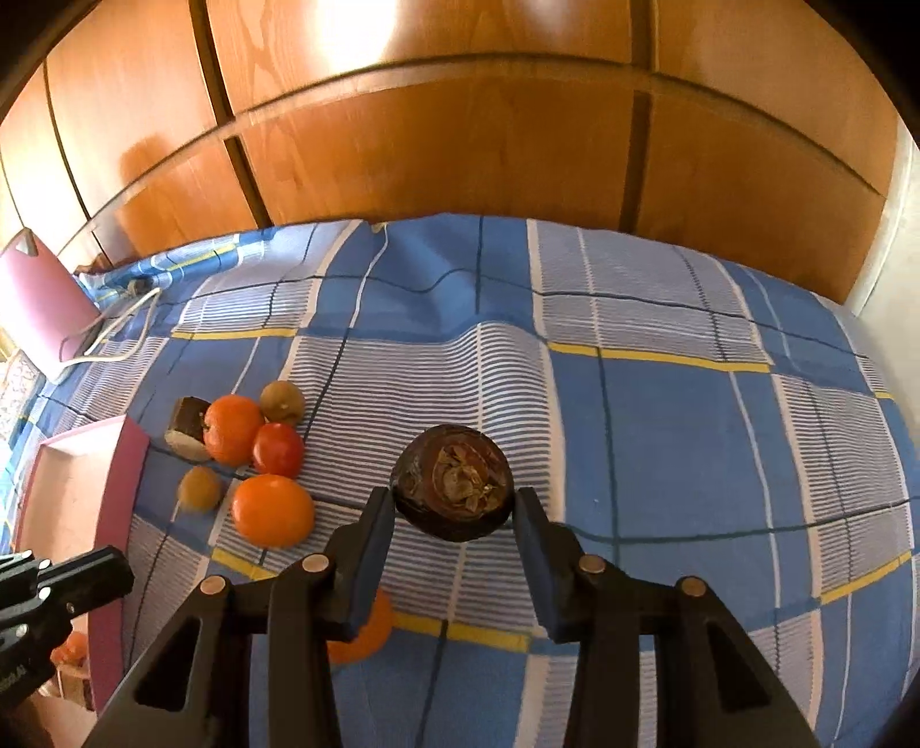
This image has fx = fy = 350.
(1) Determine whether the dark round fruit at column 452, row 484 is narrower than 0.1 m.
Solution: yes
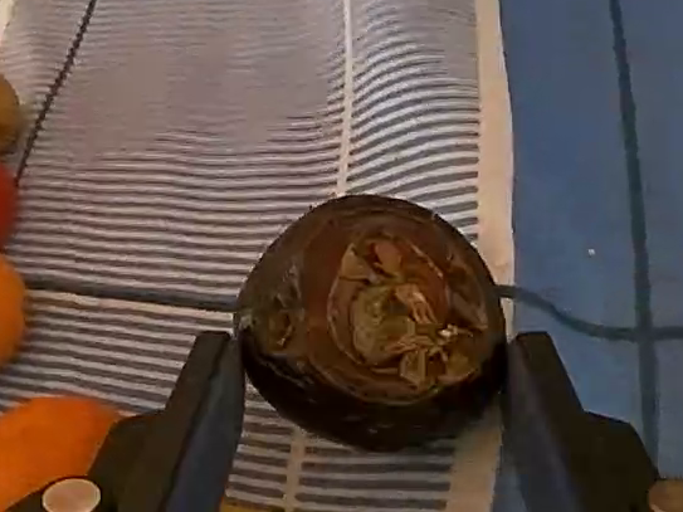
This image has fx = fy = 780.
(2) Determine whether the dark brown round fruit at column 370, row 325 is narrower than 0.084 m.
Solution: yes
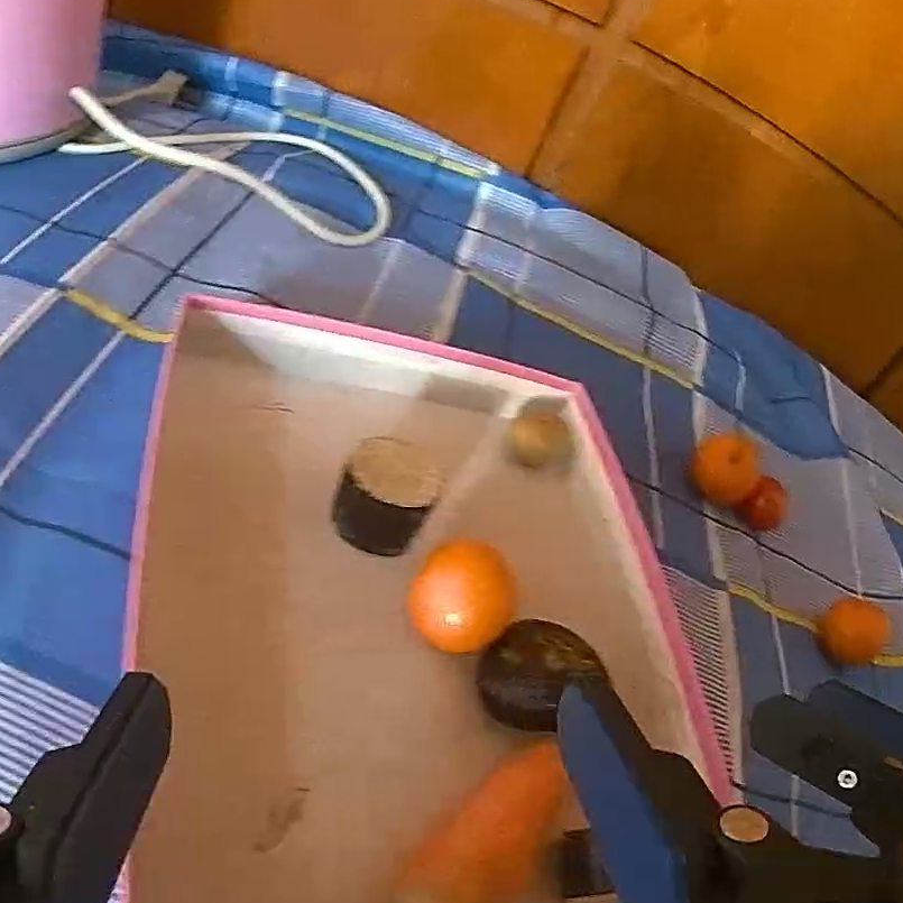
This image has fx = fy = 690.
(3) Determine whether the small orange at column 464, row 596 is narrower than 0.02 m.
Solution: no
